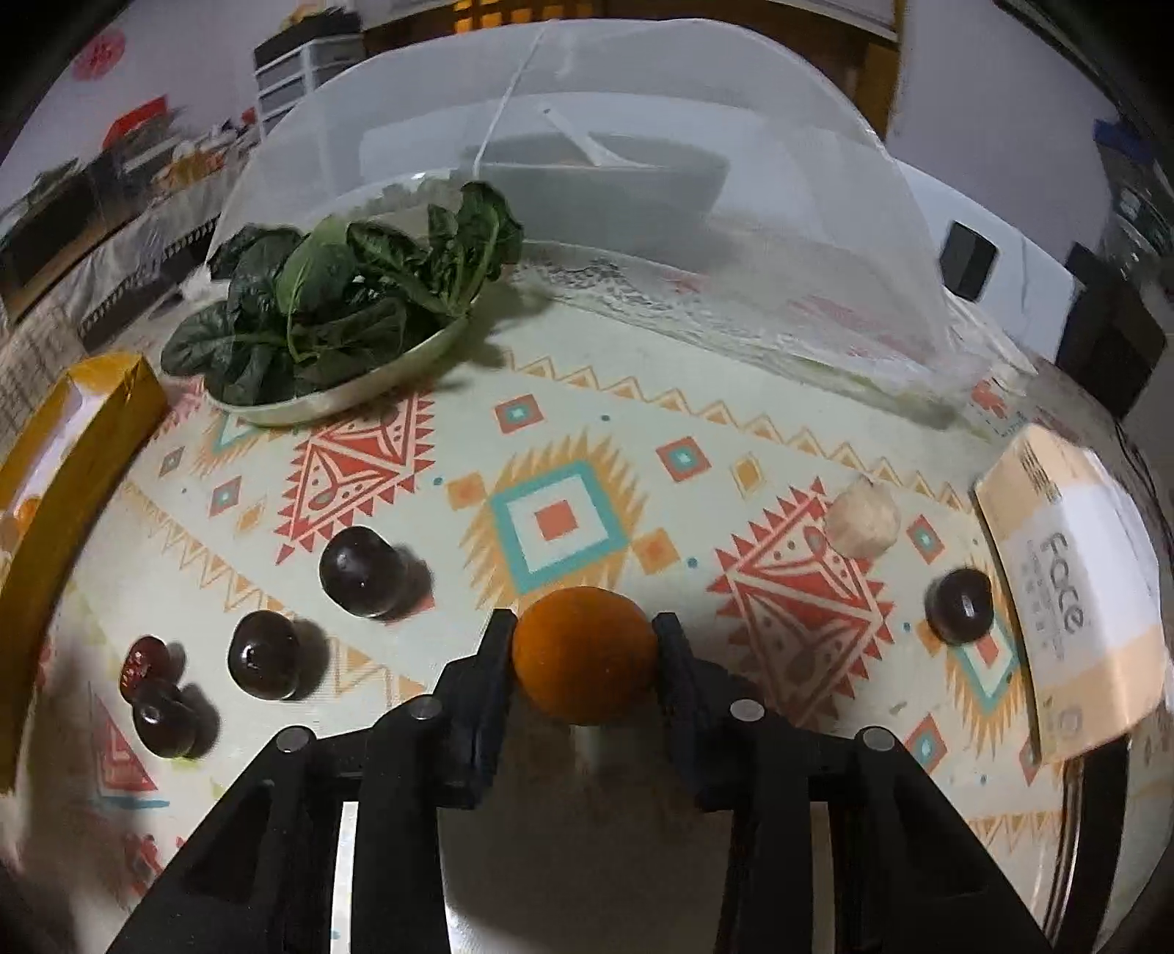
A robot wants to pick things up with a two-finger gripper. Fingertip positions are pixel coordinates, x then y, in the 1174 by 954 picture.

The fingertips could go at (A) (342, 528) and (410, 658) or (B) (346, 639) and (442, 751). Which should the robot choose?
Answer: A

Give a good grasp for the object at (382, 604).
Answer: [[362, 664], [384, 515]]

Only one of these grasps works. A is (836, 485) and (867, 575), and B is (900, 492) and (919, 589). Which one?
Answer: A

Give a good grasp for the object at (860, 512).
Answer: [[812, 486], [903, 573]]

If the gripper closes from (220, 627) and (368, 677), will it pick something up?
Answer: Yes

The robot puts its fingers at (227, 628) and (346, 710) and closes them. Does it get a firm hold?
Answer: Yes

